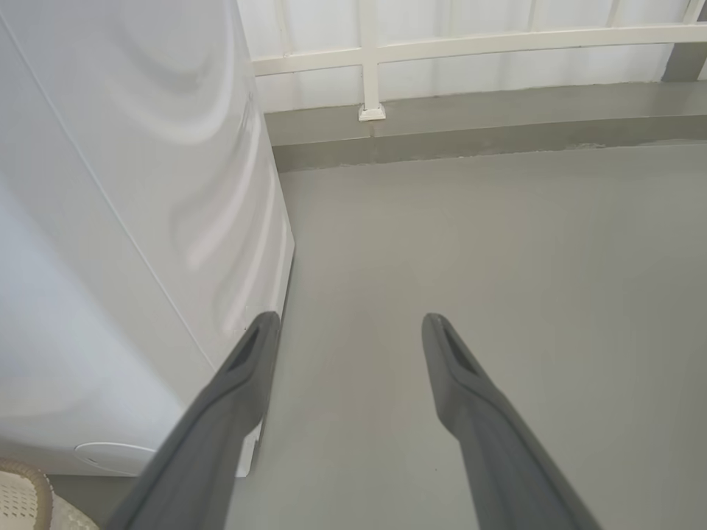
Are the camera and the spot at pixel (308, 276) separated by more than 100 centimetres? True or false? False.
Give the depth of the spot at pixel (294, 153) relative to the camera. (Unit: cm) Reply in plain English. The distance from the camera to the spot at pixel (294, 153) is 93.1 centimetres.
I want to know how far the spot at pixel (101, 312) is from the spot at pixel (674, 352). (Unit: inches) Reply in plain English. The spot at pixel (674, 352) lies at a distance from the spot at pixel (101, 312) of about 24.5 inches.
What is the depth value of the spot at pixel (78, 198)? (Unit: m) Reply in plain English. The estimated depth of the spot at pixel (78, 198) from the camera is 0.182 metres.
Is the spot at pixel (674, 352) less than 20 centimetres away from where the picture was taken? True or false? False.
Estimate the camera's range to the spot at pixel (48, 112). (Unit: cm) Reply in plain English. The depth of the spot at pixel (48, 112) is 16.7 centimetres.
